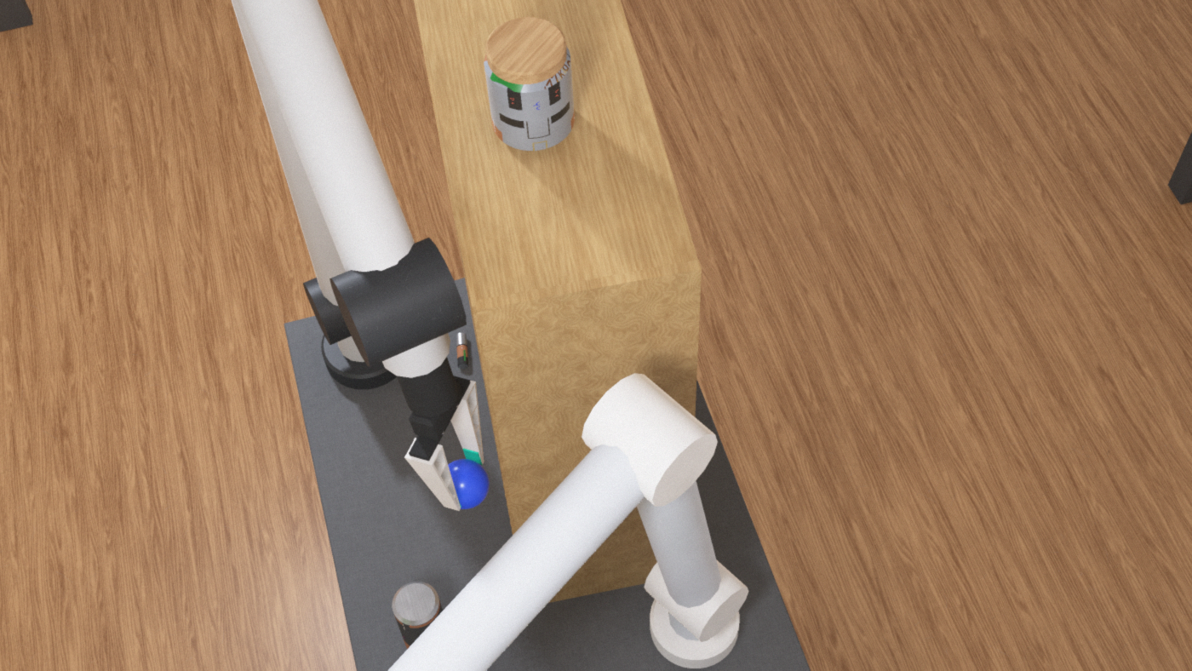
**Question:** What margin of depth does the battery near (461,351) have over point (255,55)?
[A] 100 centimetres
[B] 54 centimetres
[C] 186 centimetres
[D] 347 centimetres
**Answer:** B

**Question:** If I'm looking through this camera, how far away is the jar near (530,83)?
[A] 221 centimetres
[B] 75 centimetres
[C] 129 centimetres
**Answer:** C

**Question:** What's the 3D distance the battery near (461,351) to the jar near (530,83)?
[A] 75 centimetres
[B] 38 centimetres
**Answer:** A

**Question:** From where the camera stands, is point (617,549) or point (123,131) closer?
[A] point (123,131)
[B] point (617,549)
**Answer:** B

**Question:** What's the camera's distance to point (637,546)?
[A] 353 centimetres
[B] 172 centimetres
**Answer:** B

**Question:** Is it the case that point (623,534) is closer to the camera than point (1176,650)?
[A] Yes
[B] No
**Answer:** A

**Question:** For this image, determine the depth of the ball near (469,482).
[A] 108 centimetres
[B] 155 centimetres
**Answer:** B

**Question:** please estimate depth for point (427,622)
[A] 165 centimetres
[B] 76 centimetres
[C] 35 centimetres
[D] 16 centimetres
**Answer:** A

